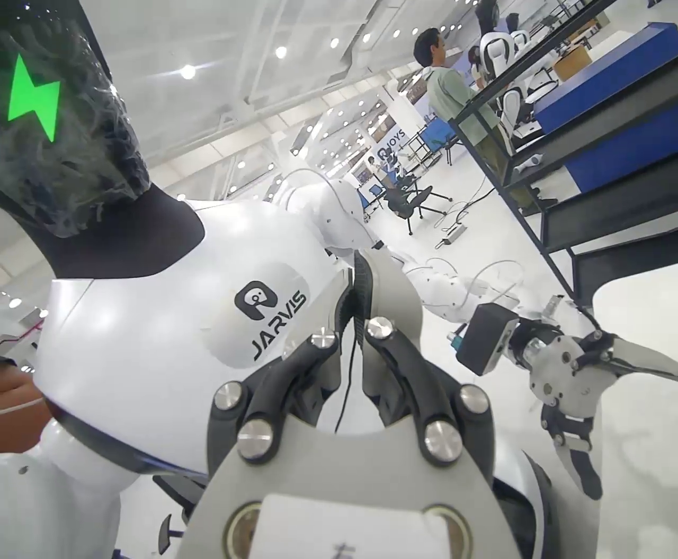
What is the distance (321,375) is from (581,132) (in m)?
1.362

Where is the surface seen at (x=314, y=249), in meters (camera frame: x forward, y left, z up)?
(0.305, 0.041, 0.021)

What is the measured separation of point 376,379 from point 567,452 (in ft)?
0.861

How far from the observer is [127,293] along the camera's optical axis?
7.88 inches

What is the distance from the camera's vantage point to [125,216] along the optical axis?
223 millimetres

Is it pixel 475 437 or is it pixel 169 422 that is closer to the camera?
pixel 475 437

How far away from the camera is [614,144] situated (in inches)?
46.14

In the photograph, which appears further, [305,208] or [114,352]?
[305,208]

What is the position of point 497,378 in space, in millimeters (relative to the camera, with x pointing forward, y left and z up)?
(1192, -706, -534)

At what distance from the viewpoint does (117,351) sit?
0.180 meters

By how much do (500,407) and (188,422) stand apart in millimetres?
1296

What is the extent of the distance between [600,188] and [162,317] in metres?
1.699

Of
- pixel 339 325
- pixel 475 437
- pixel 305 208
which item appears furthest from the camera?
pixel 305 208

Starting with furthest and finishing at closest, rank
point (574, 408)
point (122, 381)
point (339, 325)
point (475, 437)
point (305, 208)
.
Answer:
point (305, 208)
point (574, 408)
point (122, 381)
point (339, 325)
point (475, 437)

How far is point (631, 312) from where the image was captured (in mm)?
429

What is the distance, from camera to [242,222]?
0.931 ft

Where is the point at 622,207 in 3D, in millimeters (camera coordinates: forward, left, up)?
(970, -1106, 239)

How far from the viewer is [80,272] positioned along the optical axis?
0.655ft

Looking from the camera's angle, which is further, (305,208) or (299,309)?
(305,208)

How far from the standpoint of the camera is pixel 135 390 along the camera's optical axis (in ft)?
0.573

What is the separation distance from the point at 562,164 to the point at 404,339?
1191 millimetres

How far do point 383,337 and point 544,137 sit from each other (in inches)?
59.99

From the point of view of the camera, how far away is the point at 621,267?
1171 millimetres
